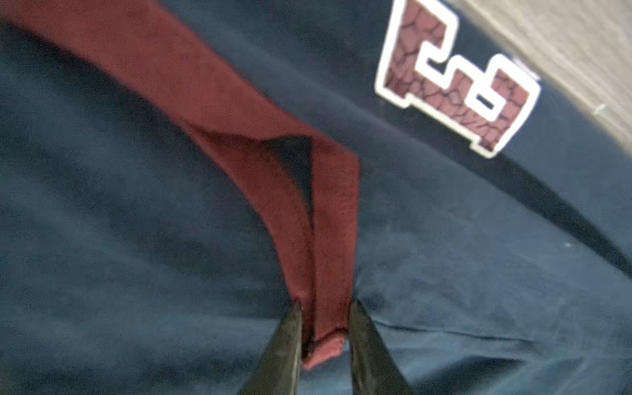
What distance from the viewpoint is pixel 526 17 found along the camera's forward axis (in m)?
0.080

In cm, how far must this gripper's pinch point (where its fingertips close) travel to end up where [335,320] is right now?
0.9

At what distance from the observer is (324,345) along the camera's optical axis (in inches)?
3.88

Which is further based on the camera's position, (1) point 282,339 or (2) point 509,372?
(2) point 509,372

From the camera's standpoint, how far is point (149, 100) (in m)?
0.064

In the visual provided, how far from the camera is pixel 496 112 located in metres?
0.084

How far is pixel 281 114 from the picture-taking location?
7.2cm

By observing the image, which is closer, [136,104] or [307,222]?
[136,104]

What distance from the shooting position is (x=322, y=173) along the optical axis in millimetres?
82

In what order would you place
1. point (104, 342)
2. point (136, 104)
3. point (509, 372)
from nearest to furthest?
1. point (136, 104)
2. point (104, 342)
3. point (509, 372)

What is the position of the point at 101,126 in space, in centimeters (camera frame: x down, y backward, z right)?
(-1.7, -6.2, -6.2)

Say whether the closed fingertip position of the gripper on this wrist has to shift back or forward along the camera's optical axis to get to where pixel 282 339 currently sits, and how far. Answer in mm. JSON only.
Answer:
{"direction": "back", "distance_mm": 24}

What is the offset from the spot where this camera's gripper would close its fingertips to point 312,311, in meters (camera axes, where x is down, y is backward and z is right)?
(-0.001, -0.003, -0.003)

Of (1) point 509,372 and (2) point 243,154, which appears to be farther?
(1) point 509,372

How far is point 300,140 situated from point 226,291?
0.063m

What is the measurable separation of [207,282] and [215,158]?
0.046m

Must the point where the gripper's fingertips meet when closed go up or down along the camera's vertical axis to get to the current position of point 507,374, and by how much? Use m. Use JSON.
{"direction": "down", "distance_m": 0.069}

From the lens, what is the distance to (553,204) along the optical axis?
0.105 metres

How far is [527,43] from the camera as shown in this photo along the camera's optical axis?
0.083 meters

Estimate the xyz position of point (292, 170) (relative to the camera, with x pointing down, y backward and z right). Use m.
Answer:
(-0.007, -0.082, -0.011)

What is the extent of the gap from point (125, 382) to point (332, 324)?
0.288 ft

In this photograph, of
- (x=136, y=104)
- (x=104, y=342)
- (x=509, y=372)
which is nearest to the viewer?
(x=136, y=104)

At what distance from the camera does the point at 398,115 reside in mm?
76

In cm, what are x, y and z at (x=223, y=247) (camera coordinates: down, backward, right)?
(2.0, -8.3, -3.7)

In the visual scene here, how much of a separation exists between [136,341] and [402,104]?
13.0 cm

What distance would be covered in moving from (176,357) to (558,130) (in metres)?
0.185

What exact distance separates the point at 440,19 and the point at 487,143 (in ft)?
0.157
